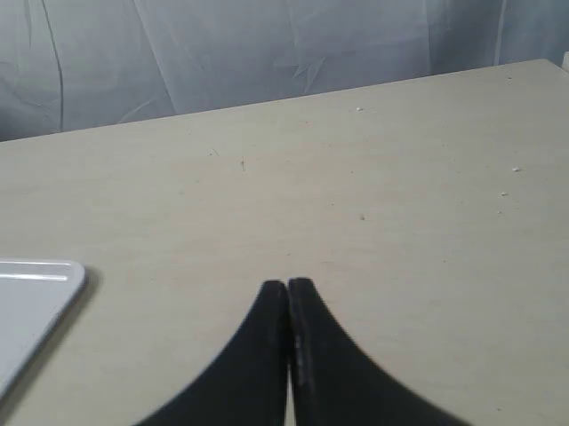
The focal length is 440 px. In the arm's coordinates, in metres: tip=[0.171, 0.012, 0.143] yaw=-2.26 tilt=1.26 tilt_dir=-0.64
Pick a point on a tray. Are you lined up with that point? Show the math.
Tray: at (36, 297)
Spot straight below the gripper: below the picture
Error right in the picture ≈ -0.246 m
Error up in the picture ≈ 0.179 m
Picture right, in the arm's axes = (cos(yaw), sin(yaw)) = (cos(-2.26), sin(-2.26)) = (-0.636, -0.772)
Picture up, in the arm's axes = (-sin(yaw), cos(yaw)) = (0.772, -0.636)
Move = error right × picture right + error up × picture up = -0.246 × (-0.636, -0.772) + 0.179 × (0.772, -0.636) = (0.295, 0.076) m
Goal = tip + move = (0.171, 0.012) + (0.295, 0.076) = (0.466, 0.088) m
Distance to move = √(0.295² + 0.076²) = 0.305 m
Lined up (within 0.02 m)? 0.305 ≥ 0.02, so no
